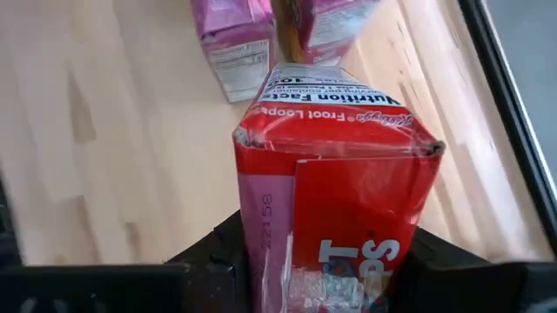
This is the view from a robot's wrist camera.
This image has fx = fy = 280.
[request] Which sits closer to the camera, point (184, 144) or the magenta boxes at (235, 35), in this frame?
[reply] The magenta boxes at (235, 35).
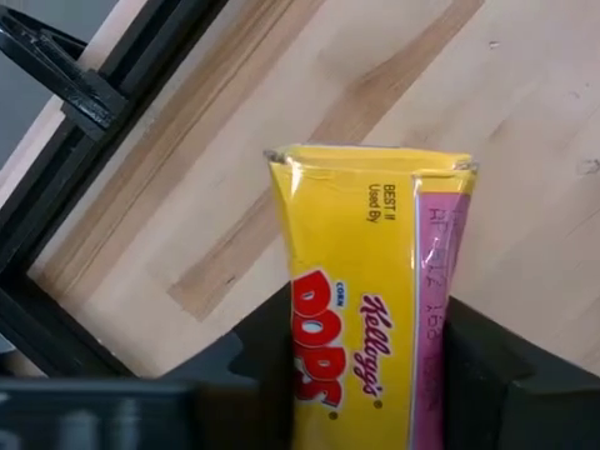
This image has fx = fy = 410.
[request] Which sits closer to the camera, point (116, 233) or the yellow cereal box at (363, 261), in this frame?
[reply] The yellow cereal box at (363, 261).
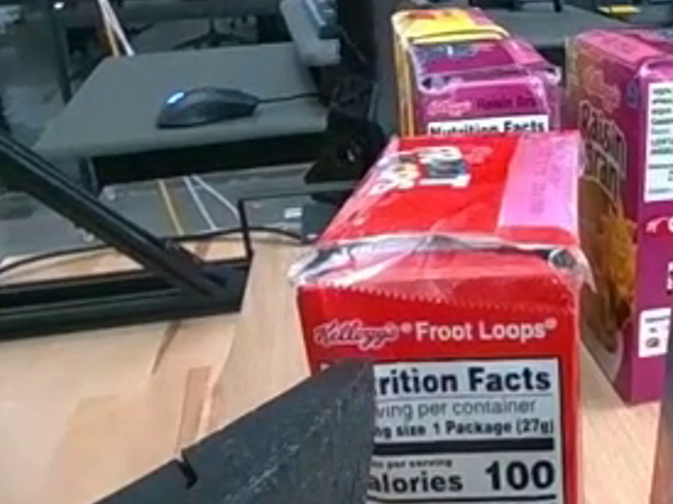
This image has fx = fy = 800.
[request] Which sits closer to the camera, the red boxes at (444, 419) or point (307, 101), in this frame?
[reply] The red boxes at (444, 419).
